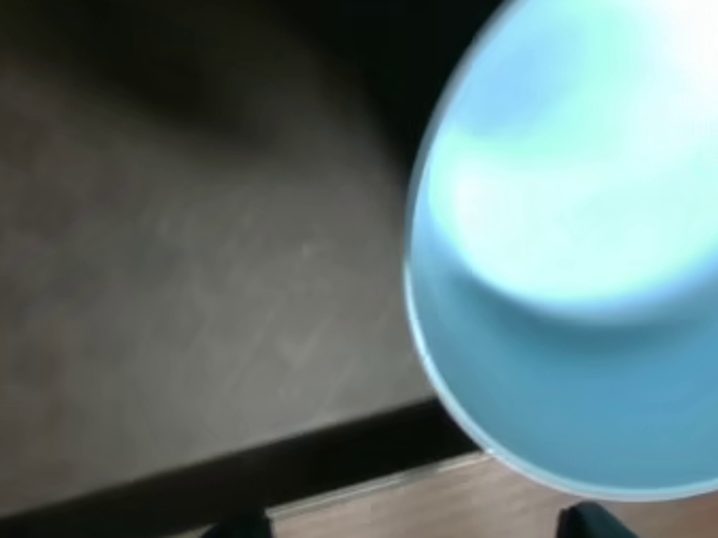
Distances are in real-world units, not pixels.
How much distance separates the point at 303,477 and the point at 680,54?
0.141 metres

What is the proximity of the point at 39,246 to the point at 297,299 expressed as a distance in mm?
60

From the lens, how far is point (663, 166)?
0.164 metres

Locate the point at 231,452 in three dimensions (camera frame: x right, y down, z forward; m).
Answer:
(-0.034, 0.049, 0.187)

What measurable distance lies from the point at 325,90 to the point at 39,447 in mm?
117

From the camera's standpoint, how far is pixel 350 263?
0.561 feet

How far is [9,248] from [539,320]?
0.127m

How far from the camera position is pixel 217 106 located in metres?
0.156

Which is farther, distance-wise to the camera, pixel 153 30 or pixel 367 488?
pixel 367 488

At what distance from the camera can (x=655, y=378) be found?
164mm

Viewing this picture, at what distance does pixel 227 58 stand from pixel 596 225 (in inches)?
3.76

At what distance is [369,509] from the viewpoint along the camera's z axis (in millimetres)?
199

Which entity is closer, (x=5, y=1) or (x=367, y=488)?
(x=5, y=1)

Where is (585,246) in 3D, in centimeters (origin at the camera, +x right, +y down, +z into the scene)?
(5.8, -0.6, 17.1)

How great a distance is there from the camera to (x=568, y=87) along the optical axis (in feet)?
0.509

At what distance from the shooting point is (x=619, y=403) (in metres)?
0.160

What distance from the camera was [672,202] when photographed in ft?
0.549

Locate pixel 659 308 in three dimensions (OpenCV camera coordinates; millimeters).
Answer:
(78, 10, 173)

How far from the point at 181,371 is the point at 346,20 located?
0.308 ft

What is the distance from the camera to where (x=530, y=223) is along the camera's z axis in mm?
167
